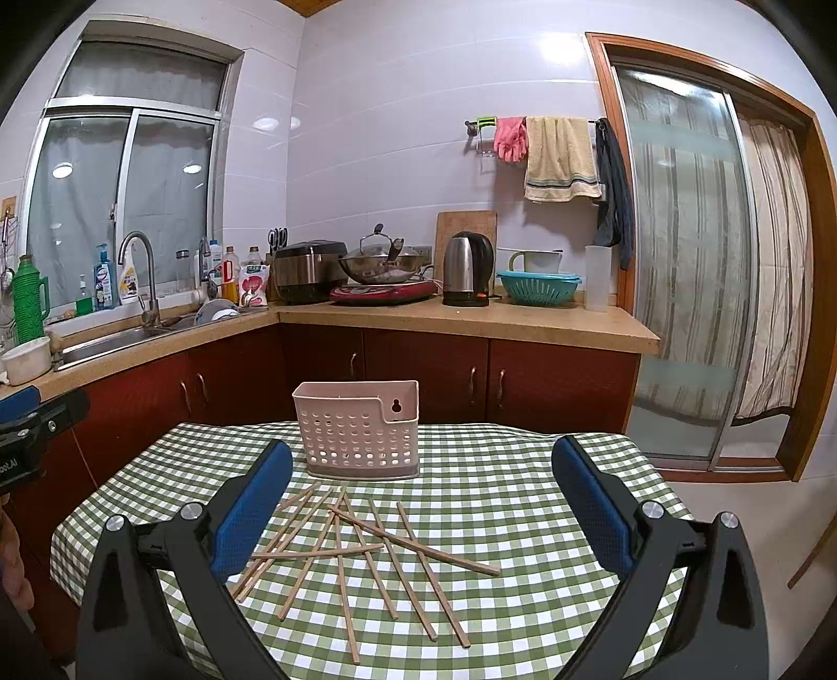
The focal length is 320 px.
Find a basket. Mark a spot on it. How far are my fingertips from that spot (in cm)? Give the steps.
Where the fingertips would meet: at (424, 441), depth ≈ 12.9 cm
Basket: at (359, 430), depth ≈ 45.7 cm
Forward = object depth - fingertip depth = 45.7 - 12.9 = 32.8 cm
Right of the fingertips ≈ -9.2 cm
Down from the fingertips ≈ 7.8 cm
Total distance = √(forward² + right² + down²) = √(32.8² + (-9.2)² + 7.8²) = 34.9 cm
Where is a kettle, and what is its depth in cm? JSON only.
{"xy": [469, 256], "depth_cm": 94.7}
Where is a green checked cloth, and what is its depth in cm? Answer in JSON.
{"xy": [486, 499], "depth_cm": 43.2}
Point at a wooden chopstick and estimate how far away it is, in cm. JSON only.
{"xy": [422, 558], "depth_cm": 32.5}
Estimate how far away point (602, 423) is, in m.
0.698
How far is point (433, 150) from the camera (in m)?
1.231
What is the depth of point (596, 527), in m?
0.073
